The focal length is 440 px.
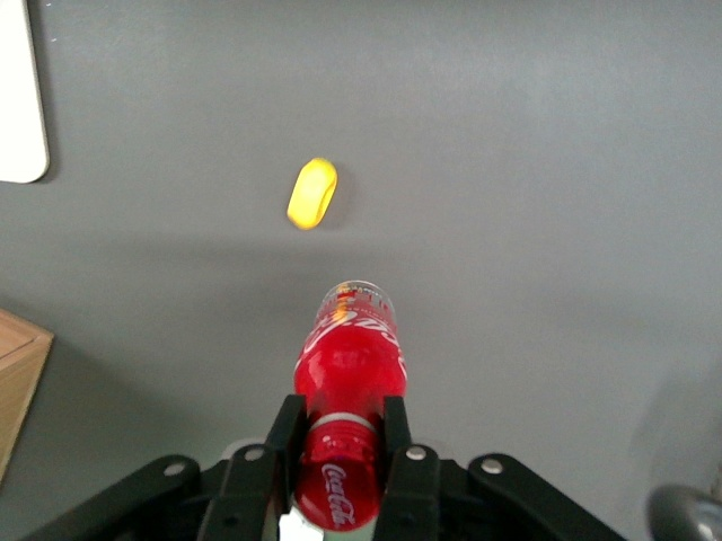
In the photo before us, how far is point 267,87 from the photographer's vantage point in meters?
0.494

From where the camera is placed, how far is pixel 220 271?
567mm

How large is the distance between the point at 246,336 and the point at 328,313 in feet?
1.328

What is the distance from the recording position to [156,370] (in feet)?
2.030

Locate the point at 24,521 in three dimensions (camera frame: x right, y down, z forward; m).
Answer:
(-0.571, 0.419, 0.723)

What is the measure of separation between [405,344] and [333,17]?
0.403 meters

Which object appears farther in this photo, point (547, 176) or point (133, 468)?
point (133, 468)

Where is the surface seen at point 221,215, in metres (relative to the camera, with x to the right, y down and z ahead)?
(-0.181, -0.069, 0.543)

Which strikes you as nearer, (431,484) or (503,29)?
(431,484)

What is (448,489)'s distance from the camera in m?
0.100

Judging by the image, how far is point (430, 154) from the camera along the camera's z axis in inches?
20.00

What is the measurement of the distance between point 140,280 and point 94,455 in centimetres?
31.9

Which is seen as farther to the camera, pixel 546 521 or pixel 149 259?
pixel 149 259

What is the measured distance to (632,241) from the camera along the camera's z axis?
529mm

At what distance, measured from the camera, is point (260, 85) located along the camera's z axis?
1.619 feet

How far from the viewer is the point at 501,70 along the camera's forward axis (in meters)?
0.476

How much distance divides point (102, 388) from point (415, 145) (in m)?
0.562
